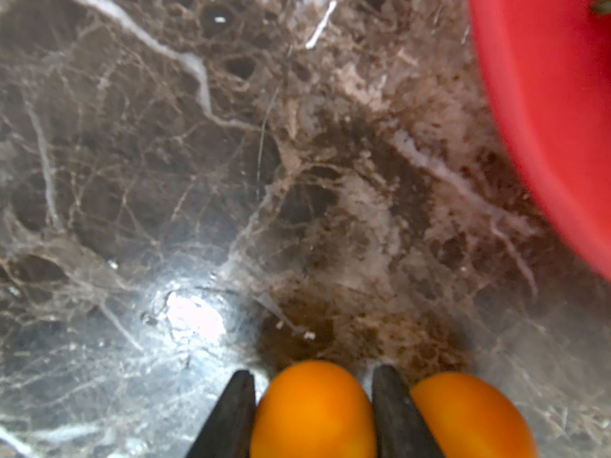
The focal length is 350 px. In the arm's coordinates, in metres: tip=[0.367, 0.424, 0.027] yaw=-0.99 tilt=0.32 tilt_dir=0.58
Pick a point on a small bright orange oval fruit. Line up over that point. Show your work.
Small bright orange oval fruit: at (312, 430)
Going straight down, the gripper lands at: (316, 389)
Error right in the image ≈ -0.001 m
Error up in the image ≈ 0.003 m
Image right, in the arm's axes = (cos(yaw), sin(yaw)) = (cos(-0.99), sin(-0.99)) = (0.549, -0.836)
Image up, in the arm's axes = (-sin(yaw), cos(yaw)) = (0.836, 0.549)
Move = error right * image right + error up * image up = -0.001 * (0.549, -0.836) + 0.003 * (0.836, 0.549) = (0.002, 0.002) m
Goal = tip + move = (0.367, 0.424) + (0.002, 0.002) = (0.369, 0.426) m
Distance to move = sqrt(0.002^2 + 0.002^2) = 0.003 m
Lined up to begin with (within 0.02 m)? 0.003 < 0.02, so yes
